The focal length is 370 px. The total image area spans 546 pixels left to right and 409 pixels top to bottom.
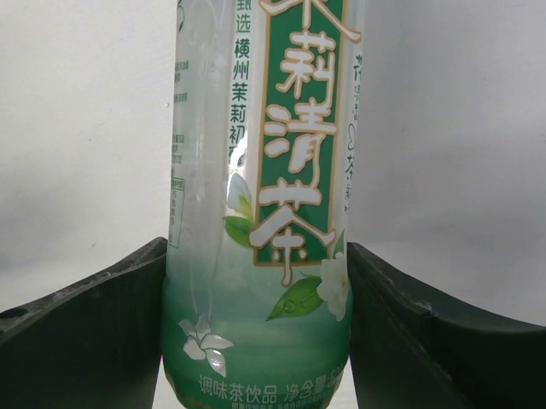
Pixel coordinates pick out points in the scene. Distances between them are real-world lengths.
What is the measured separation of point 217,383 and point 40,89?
26.4 centimetres

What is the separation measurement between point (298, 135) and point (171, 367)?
2.97 inches

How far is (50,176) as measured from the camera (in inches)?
10.58

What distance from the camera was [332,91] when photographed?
0.097m

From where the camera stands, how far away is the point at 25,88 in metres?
0.269

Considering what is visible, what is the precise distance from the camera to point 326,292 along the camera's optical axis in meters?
0.102

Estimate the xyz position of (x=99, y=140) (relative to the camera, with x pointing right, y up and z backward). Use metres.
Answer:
(-0.122, 0.045, -0.254)

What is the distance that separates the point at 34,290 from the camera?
0.283 meters

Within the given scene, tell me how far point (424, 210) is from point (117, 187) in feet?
0.648

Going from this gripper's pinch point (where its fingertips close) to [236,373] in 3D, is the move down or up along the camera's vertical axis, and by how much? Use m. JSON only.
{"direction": "down", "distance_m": 0.028}

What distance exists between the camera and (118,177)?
25.2 centimetres

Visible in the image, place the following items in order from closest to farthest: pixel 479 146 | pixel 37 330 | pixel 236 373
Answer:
pixel 37 330 < pixel 236 373 < pixel 479 146

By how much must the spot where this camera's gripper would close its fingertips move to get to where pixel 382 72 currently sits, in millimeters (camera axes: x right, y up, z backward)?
(66, 89, -50)

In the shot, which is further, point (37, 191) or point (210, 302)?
point (37, 191)

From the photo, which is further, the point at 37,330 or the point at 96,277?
the point at 96,277

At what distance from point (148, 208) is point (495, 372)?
227 mm

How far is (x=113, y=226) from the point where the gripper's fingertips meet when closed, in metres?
0.150

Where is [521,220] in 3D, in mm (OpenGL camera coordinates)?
(125, -8, -187)

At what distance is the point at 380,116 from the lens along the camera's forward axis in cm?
20.1

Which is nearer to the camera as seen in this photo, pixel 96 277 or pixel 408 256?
pixel 96 277

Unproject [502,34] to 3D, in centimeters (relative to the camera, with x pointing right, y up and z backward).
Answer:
(11.3, 8.4, -18.2)

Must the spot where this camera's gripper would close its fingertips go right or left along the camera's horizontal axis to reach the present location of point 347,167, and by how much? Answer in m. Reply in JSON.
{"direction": "right", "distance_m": 0.027}

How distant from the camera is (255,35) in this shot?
3.64 inches

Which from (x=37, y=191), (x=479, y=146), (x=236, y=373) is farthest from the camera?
(x=37, y=191)

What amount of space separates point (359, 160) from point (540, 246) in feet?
0.325

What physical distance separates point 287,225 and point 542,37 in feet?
0.564

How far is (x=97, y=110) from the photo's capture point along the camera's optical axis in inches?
9.91
